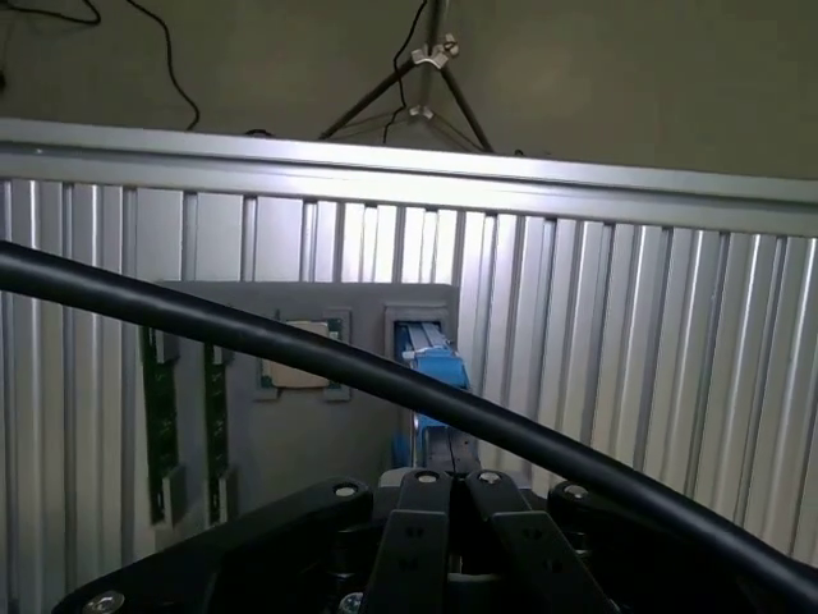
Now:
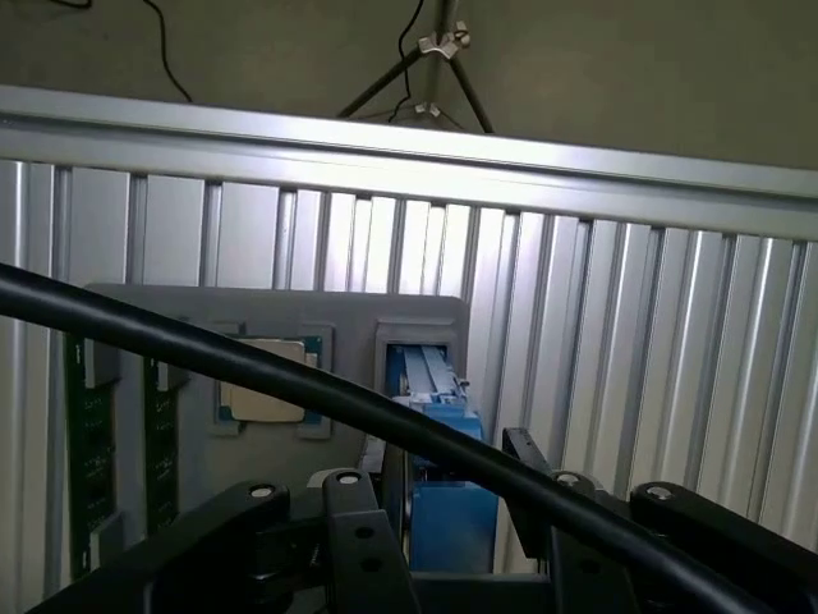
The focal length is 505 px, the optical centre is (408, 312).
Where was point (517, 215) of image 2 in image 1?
[495, 217]
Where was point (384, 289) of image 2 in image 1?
[389, 279]
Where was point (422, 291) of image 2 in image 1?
[420, 279]
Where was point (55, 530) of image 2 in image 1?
[128, 481]
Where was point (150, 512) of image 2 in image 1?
[209, 460]
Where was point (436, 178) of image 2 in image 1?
[430, 189]
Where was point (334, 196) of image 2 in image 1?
[347, 205]
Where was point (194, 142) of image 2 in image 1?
[234, 165]
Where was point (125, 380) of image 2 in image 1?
[183, 357]
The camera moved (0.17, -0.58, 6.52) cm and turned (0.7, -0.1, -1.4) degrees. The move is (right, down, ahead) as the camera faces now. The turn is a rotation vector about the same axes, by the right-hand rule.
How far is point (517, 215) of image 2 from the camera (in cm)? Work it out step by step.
Match in image 1: (495, 217)
Lens distortion: small
Corrected for the turn = (495, 217) rotated by (-0.7, 0.1, 1.4) degrees = (498, 226)
Disparity in x = 498 - 517 = -19 px
Pixels from centre = 498 - 408 = 90 px
Depth = (focal length × move right - pixels from centre × move ahead) / disparity = (505 × 0.17 - 90 × 6.52) / (-19) = (85.85 - 586.8) / (-19) = -500.95 / (-19) = 26.4 cm
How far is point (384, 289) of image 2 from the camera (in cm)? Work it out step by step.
Match in image 1: (389, 279)
Lens distortion: small
Corrected for the turn = (389, 279) rotated by (-0.7, 0.1, 1.4) degrees = (391, 285)
Disparity in x = 391 - 384 = 7 px, too small to triangulate
Depth by eye ≈ 26.8 cm
